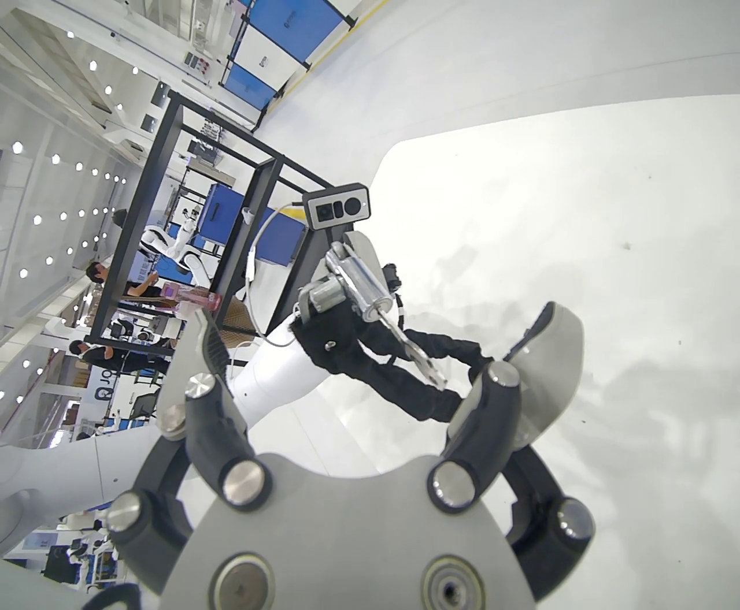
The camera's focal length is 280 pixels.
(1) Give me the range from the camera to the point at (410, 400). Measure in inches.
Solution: 8
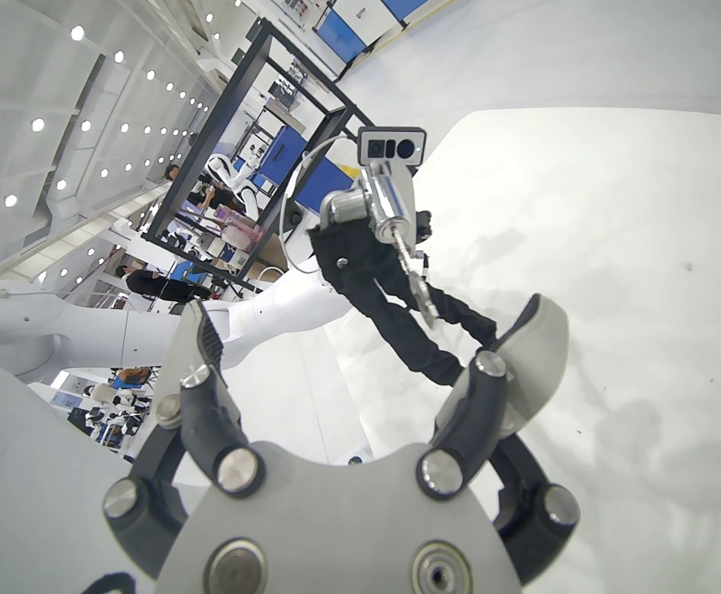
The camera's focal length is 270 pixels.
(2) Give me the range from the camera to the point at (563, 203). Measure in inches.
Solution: 14
